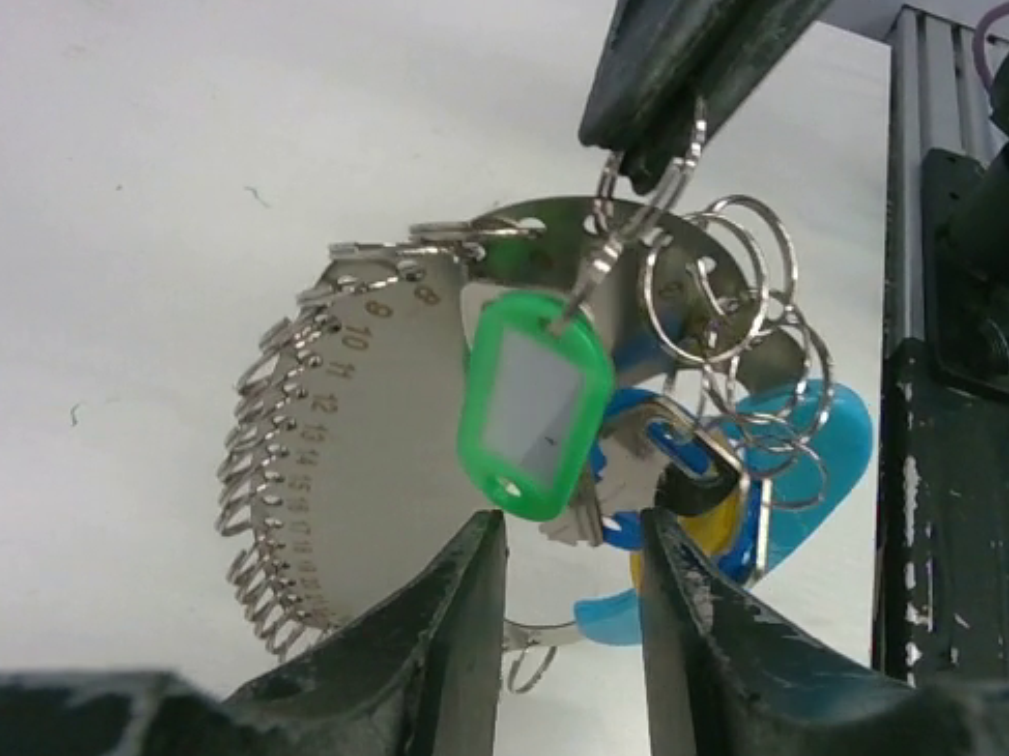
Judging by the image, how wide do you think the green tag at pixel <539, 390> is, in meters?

0.020 meters

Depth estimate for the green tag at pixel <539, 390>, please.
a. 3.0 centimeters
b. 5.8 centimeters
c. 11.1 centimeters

c

